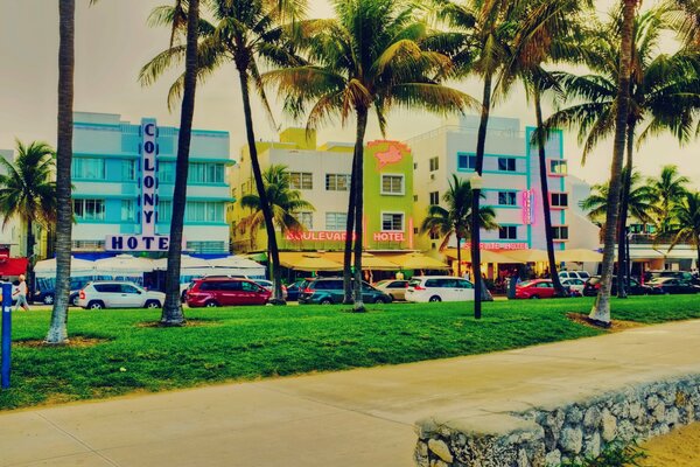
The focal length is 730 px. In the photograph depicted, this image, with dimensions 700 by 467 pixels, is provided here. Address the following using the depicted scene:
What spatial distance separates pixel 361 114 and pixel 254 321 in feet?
31.5

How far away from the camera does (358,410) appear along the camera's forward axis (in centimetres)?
904

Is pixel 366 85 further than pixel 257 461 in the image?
Yes

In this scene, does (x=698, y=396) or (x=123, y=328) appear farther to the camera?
(x=123, y=328)

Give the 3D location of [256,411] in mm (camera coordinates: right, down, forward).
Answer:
(-1163, 2204, 8992)

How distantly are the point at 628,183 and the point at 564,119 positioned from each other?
3.86 m

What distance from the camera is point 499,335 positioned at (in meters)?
16.7

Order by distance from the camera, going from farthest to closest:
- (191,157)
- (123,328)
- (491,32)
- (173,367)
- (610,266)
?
(191,157)
(491,32)
(610,266)
(123,328)
(173,367)

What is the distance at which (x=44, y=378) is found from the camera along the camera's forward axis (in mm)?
10500

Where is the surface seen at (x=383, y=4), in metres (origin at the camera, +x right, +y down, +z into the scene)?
(1.11, -7.64, 24.20)

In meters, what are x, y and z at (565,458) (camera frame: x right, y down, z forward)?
(1.96, 2.04, 6.61)

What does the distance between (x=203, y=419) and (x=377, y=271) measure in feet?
151

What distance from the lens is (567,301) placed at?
26.7 m

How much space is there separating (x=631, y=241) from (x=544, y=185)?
103ft

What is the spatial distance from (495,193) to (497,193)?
25 centimetres

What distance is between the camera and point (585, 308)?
22156 mm

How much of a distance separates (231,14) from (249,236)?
28.2 metres

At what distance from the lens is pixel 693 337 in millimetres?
17406

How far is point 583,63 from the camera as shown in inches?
1104

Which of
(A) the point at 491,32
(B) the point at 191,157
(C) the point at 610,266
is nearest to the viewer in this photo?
(C) the point at 610,266

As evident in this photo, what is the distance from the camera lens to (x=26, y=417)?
28.6ft

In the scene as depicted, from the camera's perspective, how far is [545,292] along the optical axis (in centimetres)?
3997

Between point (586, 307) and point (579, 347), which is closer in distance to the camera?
point (579, 347)
